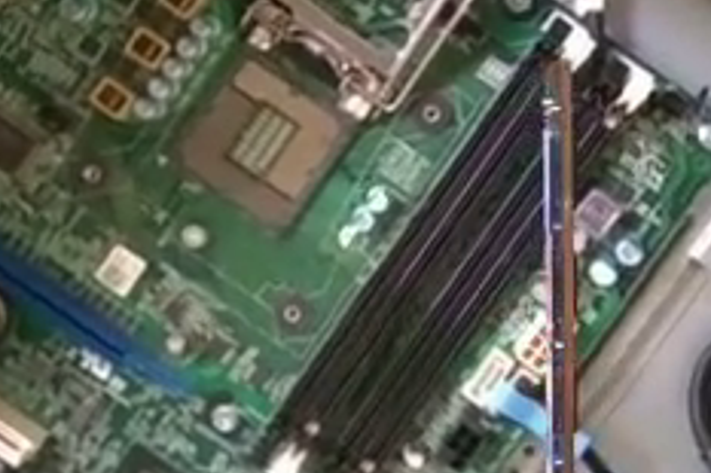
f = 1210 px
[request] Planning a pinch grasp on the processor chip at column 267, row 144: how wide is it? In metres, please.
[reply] Somewhere near 0.04 metres.
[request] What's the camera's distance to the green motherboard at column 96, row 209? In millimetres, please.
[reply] It's 371 millimetres away.
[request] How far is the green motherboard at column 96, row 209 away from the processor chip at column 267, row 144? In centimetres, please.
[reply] It's about 6 centimetres.
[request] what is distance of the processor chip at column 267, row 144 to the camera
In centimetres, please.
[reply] Its depth is about 37 centimetres.
